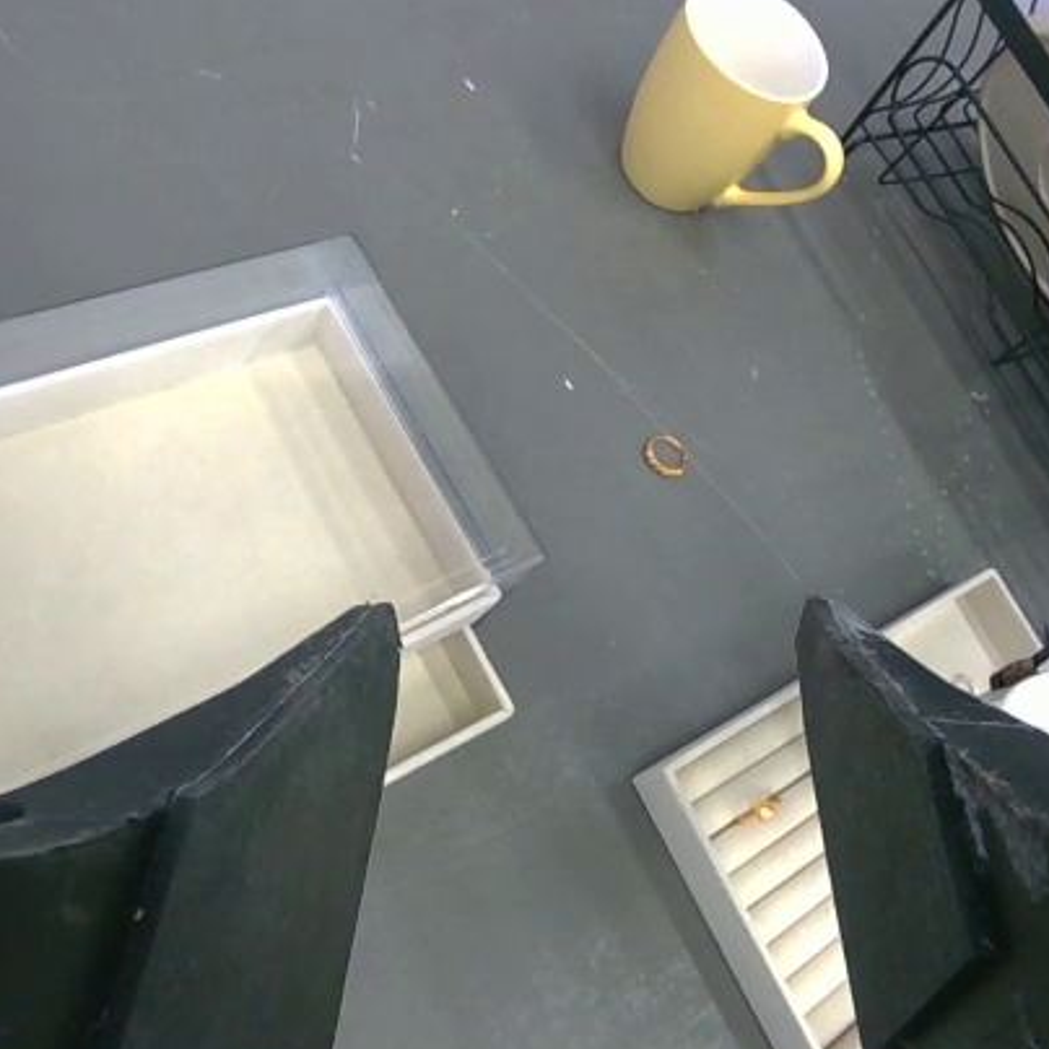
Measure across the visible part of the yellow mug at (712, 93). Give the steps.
Real span ≈ 9.5 cm
Opposite edges: (635, 98), (822, 86)
Span in pixels = sqrt((822 - 635)^2 + (98 - 86)^2) = 187 px
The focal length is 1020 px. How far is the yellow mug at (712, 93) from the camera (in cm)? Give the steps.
Distance from the camera = focal length * real span / span in pixels = 1020 * 9.5 / 187 = 51.8 cm
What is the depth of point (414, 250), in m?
0.493
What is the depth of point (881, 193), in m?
0.660
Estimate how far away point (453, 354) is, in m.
0.477
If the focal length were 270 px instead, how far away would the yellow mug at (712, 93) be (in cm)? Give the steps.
Distance from the camera = focal length * real span / span in pixels = 270 * 9.5 / 187 = 13.7 cm
